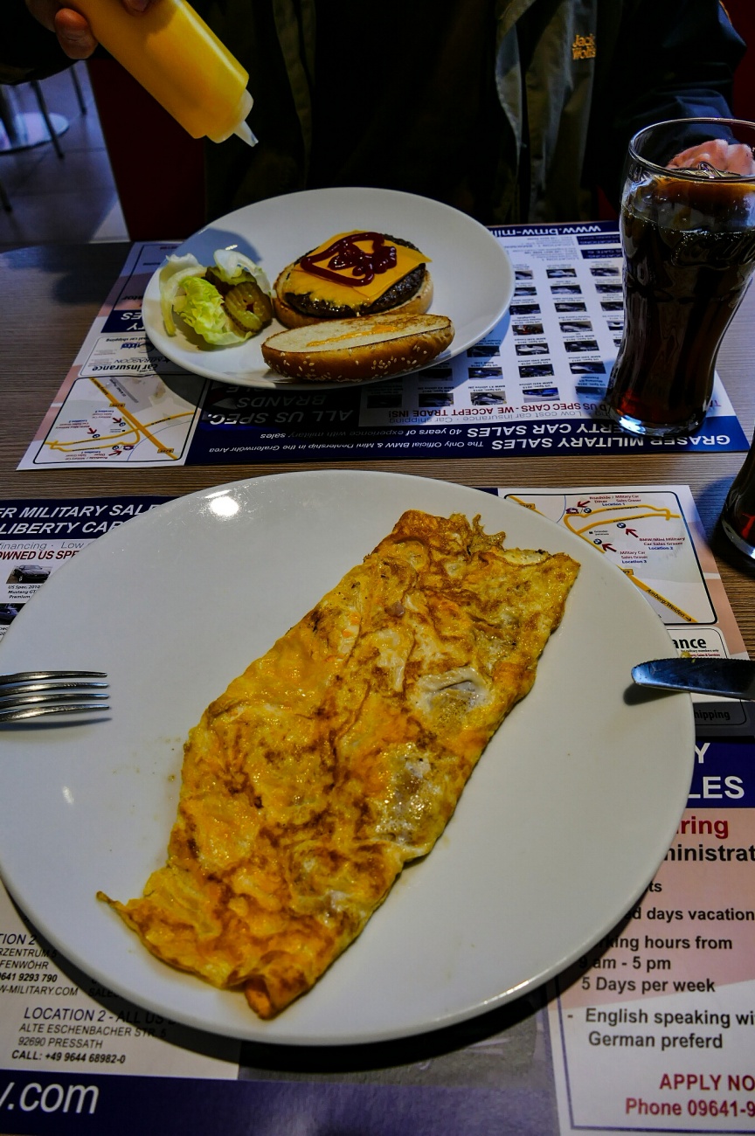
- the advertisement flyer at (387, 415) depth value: 573 mm.
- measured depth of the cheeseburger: 612 mm.
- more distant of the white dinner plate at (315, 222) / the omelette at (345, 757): The white dinner plate.
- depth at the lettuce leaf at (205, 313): 592 mm.
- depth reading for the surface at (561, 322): 628 mm.
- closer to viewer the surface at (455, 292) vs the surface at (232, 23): The surface at (455, 292).
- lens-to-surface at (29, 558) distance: 495 mm.
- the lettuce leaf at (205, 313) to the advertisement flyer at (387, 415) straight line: 135 mm.
